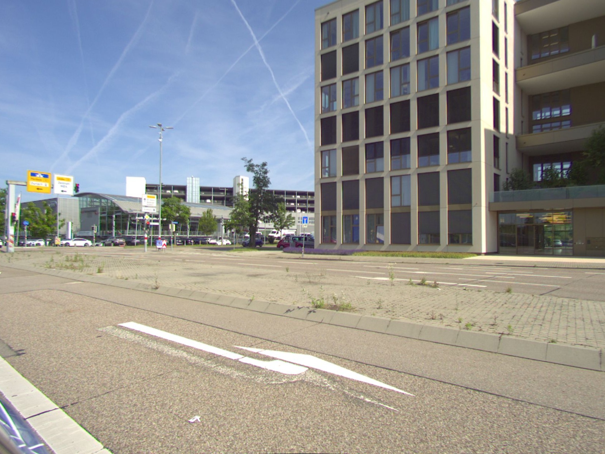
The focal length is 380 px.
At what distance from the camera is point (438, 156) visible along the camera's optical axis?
34.0m

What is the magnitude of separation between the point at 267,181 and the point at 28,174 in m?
27.9

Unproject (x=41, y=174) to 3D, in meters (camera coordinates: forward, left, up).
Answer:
(33.09, 22.83, 4.43)

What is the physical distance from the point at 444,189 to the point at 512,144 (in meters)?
12.2

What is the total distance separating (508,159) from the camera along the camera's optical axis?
1506 inches

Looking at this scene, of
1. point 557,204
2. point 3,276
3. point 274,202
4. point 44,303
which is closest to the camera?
point 44,303

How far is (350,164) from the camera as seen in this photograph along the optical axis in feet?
130

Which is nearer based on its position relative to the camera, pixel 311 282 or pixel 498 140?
pixel 311 282

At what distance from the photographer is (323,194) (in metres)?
41.2

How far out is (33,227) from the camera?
57140 mm

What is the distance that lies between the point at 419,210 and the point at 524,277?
22.2 m

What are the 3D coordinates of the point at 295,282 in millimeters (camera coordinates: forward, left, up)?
(10374, 182, -1466)

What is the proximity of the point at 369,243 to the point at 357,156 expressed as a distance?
8829mm

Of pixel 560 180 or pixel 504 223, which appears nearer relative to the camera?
pixel 560 180

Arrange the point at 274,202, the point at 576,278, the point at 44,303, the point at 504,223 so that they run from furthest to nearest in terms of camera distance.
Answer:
the point at 274,202
the point at 504,223
the point at 576,278
the point at 44,303

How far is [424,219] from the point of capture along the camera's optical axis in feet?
114

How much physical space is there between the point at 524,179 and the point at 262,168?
30.7 metres

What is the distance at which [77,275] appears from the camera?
1314 cm

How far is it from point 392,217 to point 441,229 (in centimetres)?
478

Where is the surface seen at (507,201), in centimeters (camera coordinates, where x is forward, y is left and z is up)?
(3326, -1812, 224)

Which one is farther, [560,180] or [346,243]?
[346,243]

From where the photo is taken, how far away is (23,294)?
9.62 meters

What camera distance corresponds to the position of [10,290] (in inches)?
410
